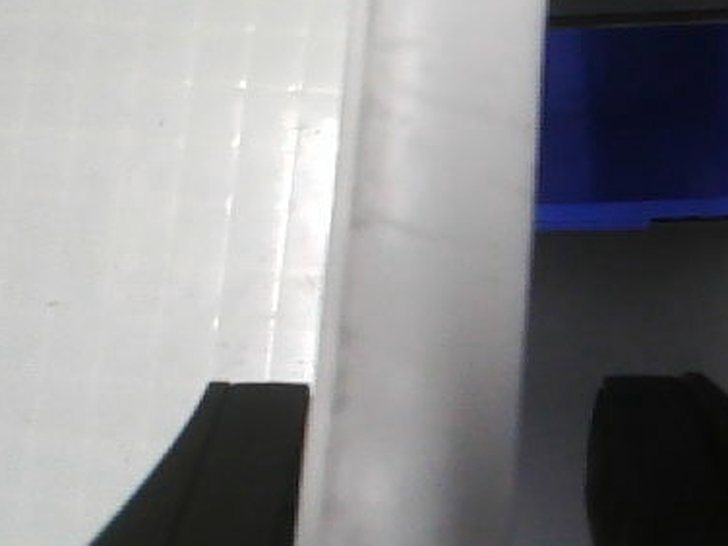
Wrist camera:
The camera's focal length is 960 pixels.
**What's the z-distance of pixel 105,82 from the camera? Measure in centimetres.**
approximately 31.7 cm

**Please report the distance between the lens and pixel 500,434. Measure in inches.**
approximately 3.0 in

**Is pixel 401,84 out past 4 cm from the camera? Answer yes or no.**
yes

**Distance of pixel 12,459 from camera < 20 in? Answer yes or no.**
yes

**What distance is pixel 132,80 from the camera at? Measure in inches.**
approximately 12.4 in

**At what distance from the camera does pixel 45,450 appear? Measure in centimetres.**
approximately 31.4 cm

